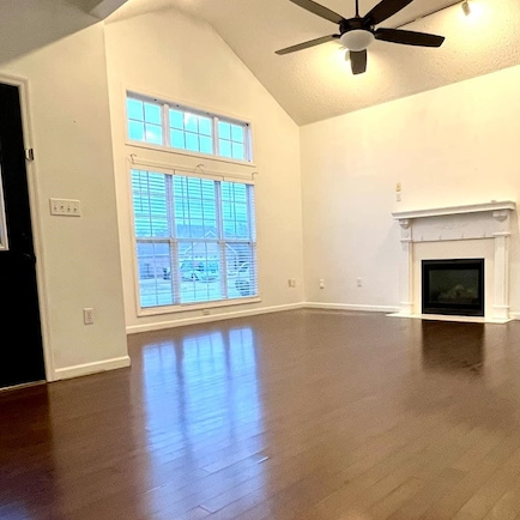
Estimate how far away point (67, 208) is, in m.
3.363
